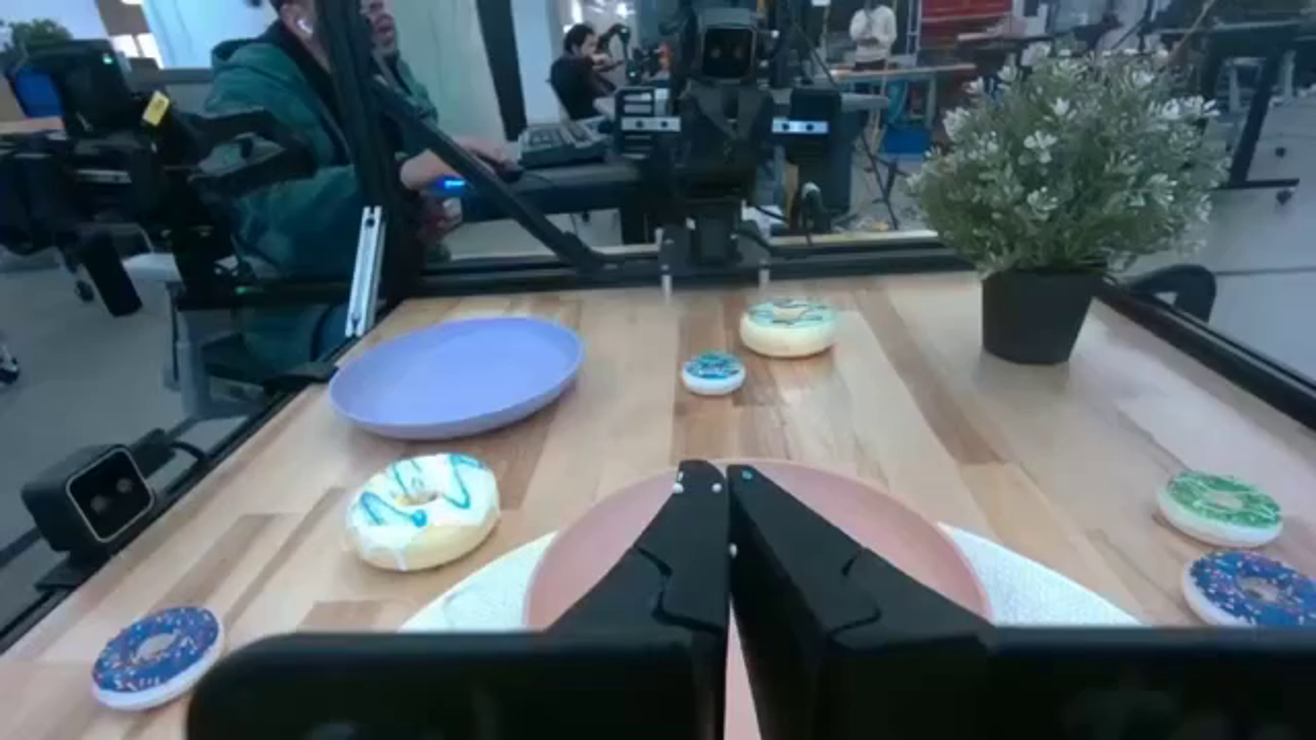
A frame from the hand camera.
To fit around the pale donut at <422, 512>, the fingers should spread 7.8 cm.
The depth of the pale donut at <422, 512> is 34.9 cm.
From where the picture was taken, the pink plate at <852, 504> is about 34.6 cm away.
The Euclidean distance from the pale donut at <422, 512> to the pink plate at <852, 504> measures 22.4 cm.
